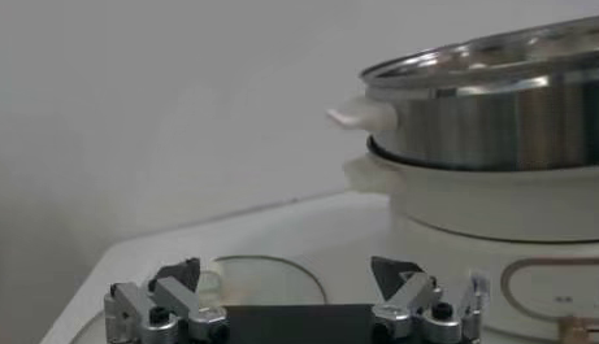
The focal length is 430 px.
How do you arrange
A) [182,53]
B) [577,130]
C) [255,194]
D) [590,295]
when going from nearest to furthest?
1. [577,130]
2. [590,295]
3. [182,53]
4. [255,194]

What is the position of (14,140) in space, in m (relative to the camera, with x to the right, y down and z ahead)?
(-0.480, -0.053, 0.679)

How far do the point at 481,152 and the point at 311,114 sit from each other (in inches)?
16.72

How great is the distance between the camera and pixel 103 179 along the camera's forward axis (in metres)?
0.710

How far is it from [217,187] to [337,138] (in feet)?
0.725

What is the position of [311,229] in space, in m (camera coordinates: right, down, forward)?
(0.015, 0.083, 0.629)

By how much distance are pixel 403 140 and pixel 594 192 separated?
5.21 inches

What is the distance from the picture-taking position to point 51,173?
2.291ft

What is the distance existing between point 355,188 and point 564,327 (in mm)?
188

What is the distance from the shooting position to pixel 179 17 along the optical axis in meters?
0.656

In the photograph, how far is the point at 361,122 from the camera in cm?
36.9

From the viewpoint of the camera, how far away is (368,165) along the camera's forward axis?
413mm

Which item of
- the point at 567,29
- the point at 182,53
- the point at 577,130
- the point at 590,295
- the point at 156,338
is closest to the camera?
the point at 156,338

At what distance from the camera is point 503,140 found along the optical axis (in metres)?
0.305

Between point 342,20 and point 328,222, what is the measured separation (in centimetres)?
31.8

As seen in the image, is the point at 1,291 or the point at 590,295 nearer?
the point at 590,295

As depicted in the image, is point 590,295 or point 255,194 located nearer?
point 590,295

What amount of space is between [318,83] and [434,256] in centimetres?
40.3

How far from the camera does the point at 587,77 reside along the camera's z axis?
0.275m

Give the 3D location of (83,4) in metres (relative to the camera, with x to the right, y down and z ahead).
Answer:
(-0.337, -0.262, 0.637)

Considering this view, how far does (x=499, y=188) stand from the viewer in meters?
0.318

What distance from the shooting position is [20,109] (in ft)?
2.188

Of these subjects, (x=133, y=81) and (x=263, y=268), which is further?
(x=133, y=81)
